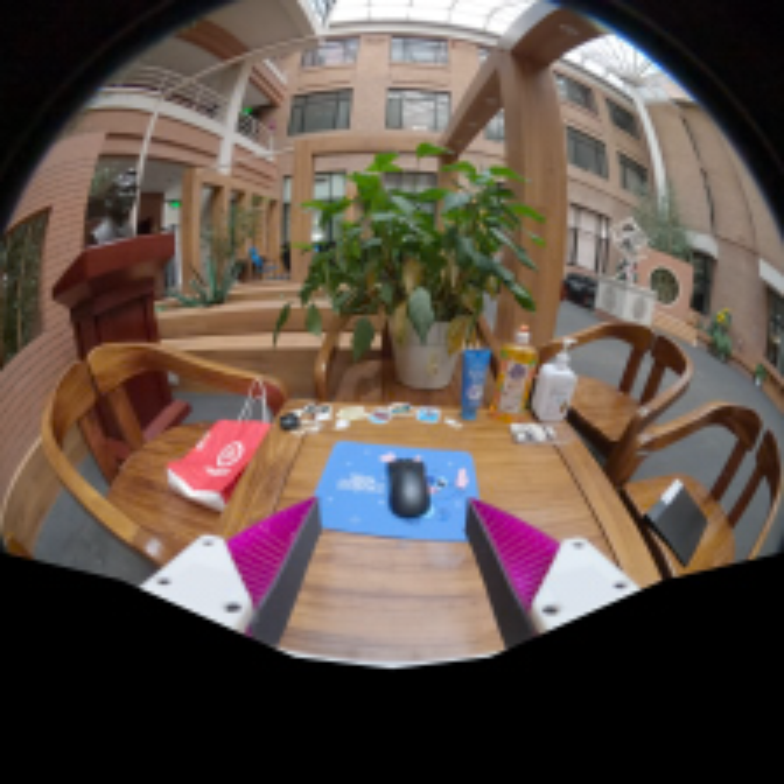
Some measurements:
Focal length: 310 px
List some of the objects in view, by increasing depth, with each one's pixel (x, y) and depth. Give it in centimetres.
black computer mouse: [407, 481]; 43.4 cm
blue mouse pad: [351, 488]; 46.7 cm
yellow liquid bottle: [519, 362]; 59.4 cm
blue tube: [474, 362]; 61.4 cm
white pump bottle: [554, 386]; 61.9 cm
red paper bag: [211, 470]; 64.1 cm
wooden chair: [607, 418]; 98.6 cm
wooden chair: [372, 379]; 121.3 cm

